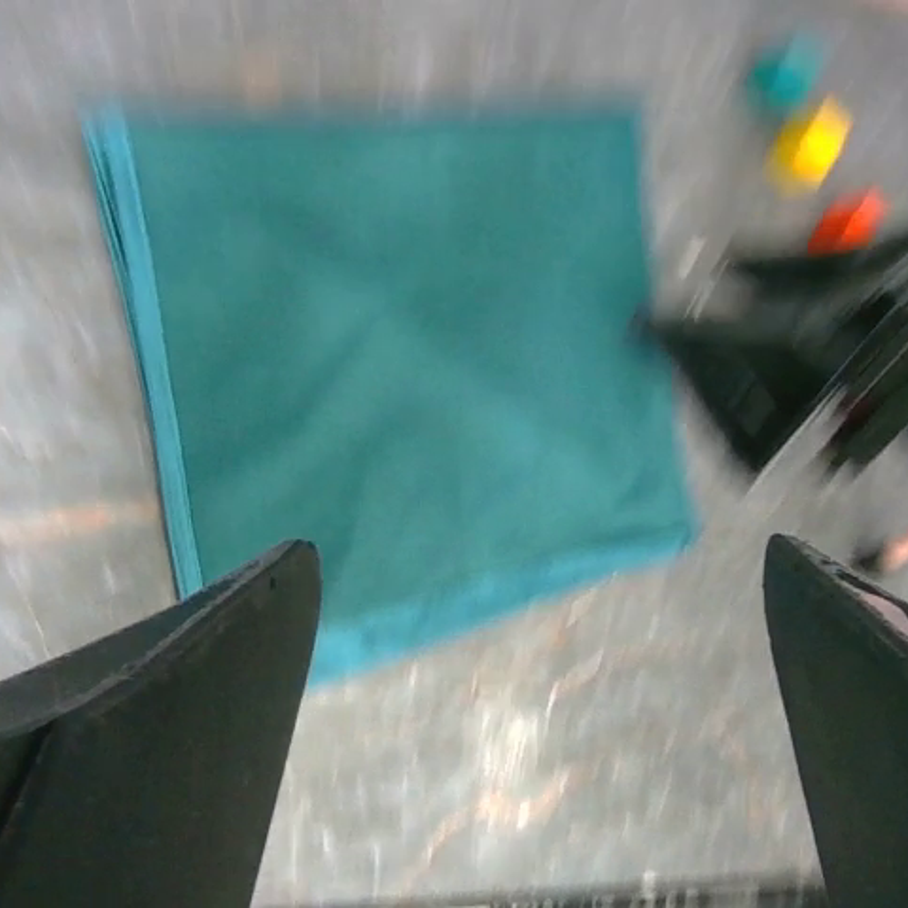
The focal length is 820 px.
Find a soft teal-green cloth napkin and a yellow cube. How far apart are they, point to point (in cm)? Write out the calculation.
Soft teal-green cloth napkin: pixel (383, 269), depth ≈ 35.8 cm
Yellow cube: pixel (810, 140), depth ≈ 47.4 cm
Gap in the image plane ≈ 24.7 cm
Depth gap = 47.4 - 35.8 = 11.6 cm
Total distance = √(gap in the image plane² + depth gap²) = √(24.7² + 11.6²) = 27.3 cm
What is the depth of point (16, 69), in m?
0.282
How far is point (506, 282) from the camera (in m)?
0.392
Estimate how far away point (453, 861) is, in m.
0.401
